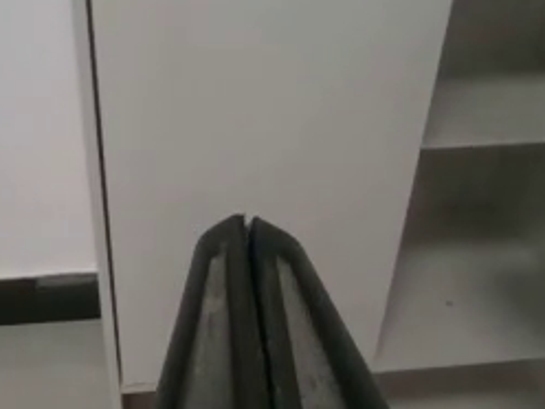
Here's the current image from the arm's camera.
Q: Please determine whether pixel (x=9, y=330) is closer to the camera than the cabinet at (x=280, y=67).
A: no
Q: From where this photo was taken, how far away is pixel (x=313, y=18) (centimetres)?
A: Depth: 42.9 centimetres.
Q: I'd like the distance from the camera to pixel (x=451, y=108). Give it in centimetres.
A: 60.1 centimetres.
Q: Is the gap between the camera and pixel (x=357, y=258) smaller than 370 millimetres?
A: no
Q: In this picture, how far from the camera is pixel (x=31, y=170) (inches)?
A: The depth is 26.6 inches.
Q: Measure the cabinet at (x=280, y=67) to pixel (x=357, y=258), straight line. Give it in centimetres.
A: About 16.3 centimetres.
